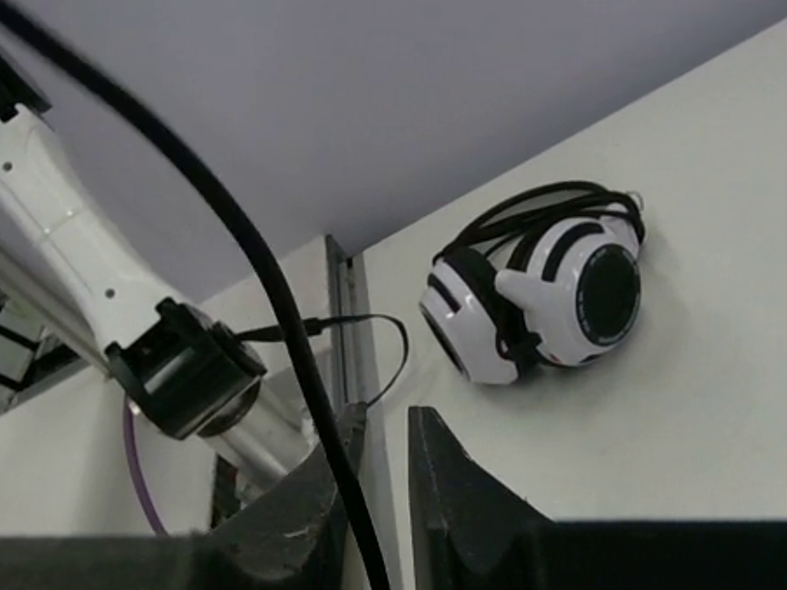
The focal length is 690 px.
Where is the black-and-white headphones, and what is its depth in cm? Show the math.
Pixel: (562, 302)
Endpoints: (421, 311), (637, 256)
Size in pixels = sqrt((637 - 421)^2 + (311 - 256)^2) = 223 px
Actual size ≈ 14.6 cm
Distance from the camera = focal length * actual size / size in pixels = 690 * 14.6 / 223 = 45.2 cm
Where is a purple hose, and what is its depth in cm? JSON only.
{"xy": [143, 498], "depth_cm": 62.1}
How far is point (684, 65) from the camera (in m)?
0.691
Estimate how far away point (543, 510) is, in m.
0.418
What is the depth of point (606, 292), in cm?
43.3
